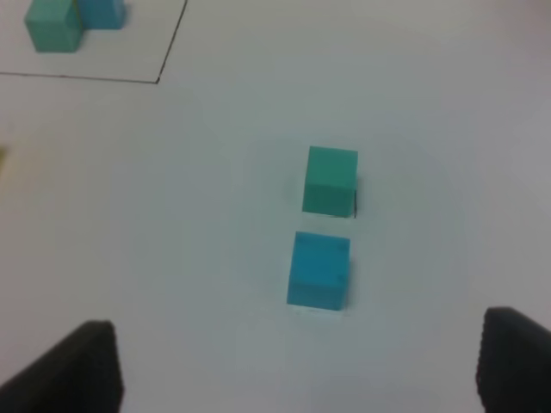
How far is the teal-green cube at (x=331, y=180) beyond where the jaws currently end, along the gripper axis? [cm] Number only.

27.8

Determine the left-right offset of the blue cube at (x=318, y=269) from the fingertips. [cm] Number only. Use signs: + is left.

-2.8

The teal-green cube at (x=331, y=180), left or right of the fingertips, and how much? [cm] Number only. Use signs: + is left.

-4.1

